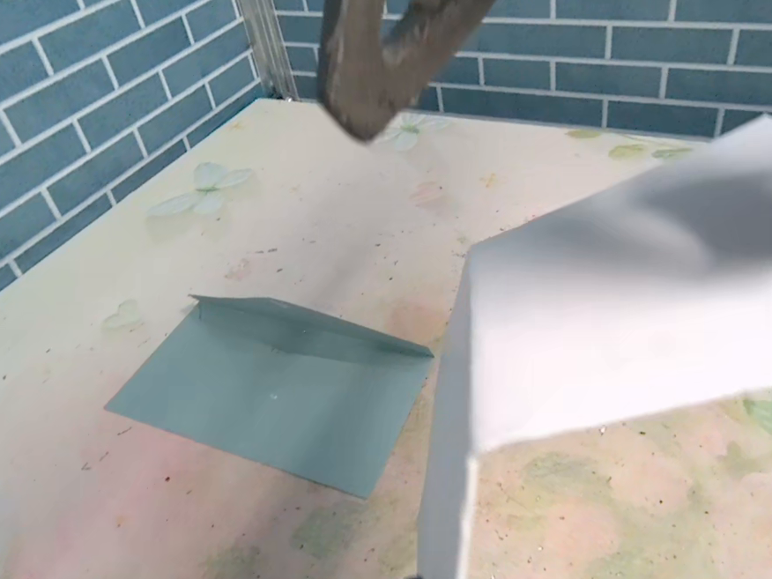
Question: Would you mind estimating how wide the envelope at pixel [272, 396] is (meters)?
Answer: 0.123m.

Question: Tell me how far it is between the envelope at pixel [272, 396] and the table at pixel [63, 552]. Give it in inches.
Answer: 5.8in.

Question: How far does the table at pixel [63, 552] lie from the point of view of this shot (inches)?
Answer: 14.2in.

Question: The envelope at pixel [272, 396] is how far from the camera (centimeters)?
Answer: 43.0cm.

